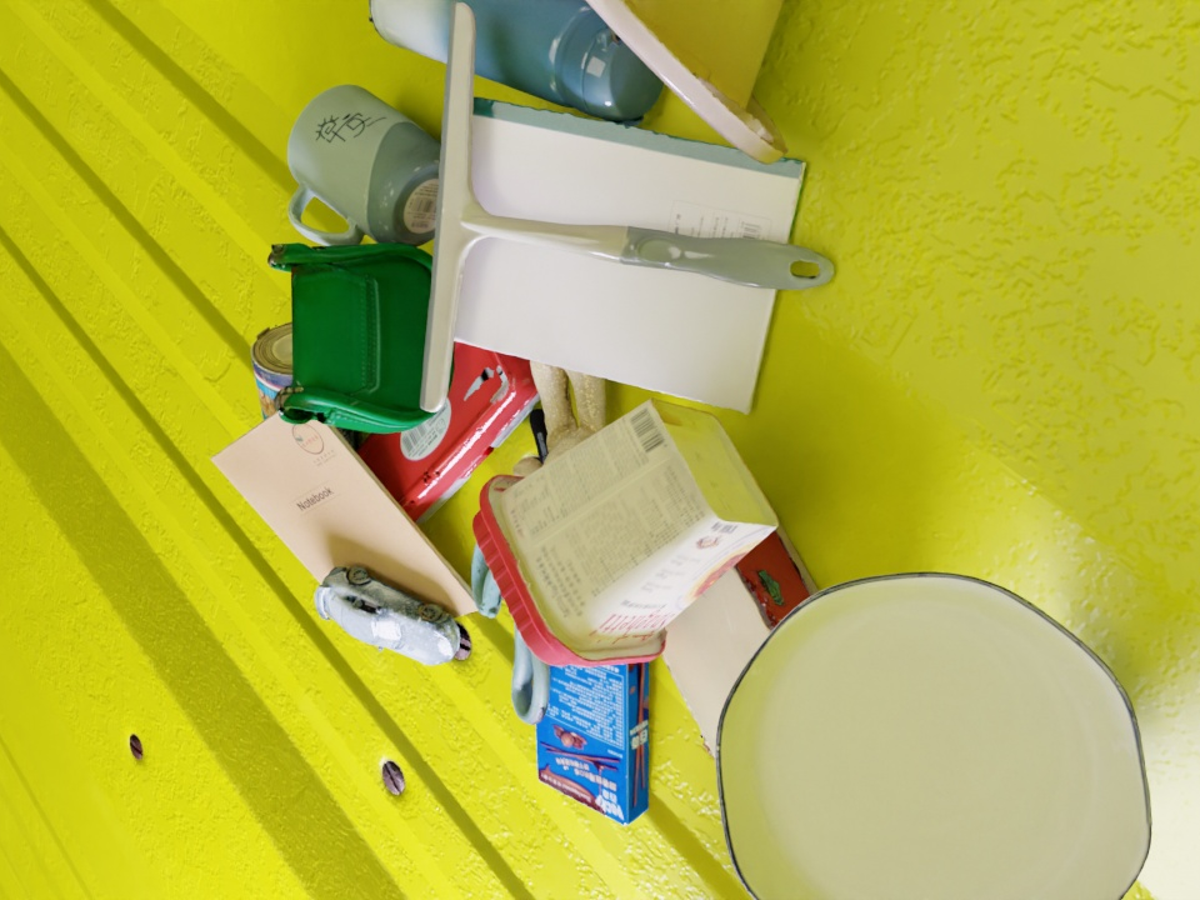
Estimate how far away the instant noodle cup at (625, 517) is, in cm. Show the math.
Endpoints: (501, 600), (751, 472)
Actual span: about 15.0 cm
Apparent span = sqrt((751 - 501)^2 + (600 - 472)^2) = 281 px
Focal length: about 1150 px
Distance from the camera = focal length * actual span / apparent span = 1150 * 15.0 / 281 = 61.4 cm
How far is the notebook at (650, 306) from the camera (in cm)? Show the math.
Endpoints: (470, 171), (790, 238)
Actual span: about 19.5 cm
Apparent span = sqrt((790 - 470)^2 + (238 - 171)^2) = 327 px
Distance from the camera = focal length * actual span / apparent span = 1150 * 19.5 / 327 = 68.6 cm
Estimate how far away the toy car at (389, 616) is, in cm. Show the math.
Endpoints: (319, 584), (463, 656)
Actual span: about 12.5 cm
Apparent span = sqrt((463 - 319)^2 + (656 - 584)^2) = 161 px
Distance from the camera = focal length * actual span / apparent span = 1150 * 12.5 / 161 = 89.3 cm
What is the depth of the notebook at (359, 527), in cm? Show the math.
Endpoints: (276, 414), (451, 612)
Actual span: about 20.5 cm
Apparent span = sqrt((451 - 276)^2 + (612 - 414)^2) = 264 px
Distance from the camera = focal length * actual span / apparent span = 1150 * 20.5 / 264 = 89.3 cm
